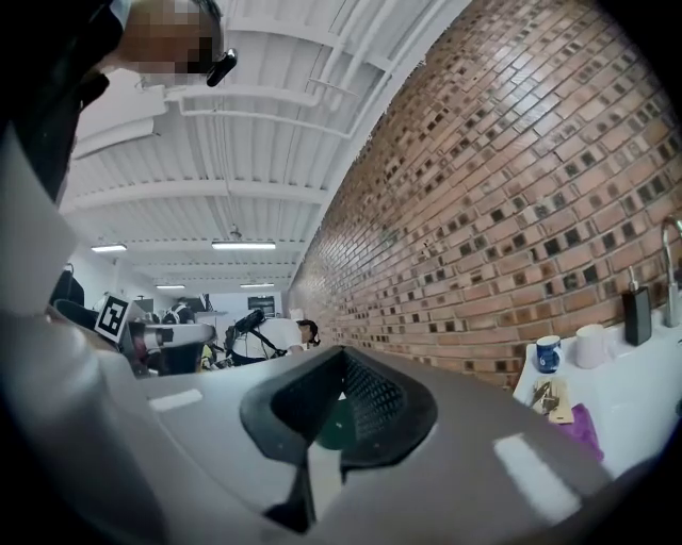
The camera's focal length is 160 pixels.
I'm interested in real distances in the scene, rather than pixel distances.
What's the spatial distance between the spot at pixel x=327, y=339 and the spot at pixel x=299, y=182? Straight line: 222.4 centimeters.
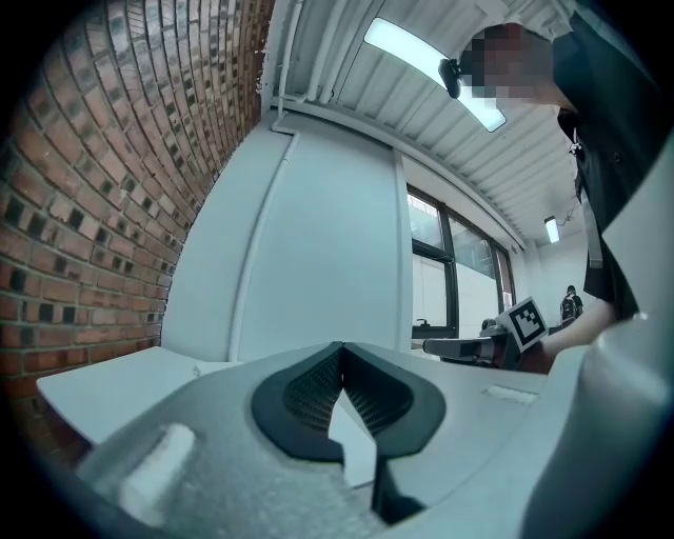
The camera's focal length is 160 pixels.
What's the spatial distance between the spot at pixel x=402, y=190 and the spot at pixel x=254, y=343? Straight line: 152.3 centimeters.
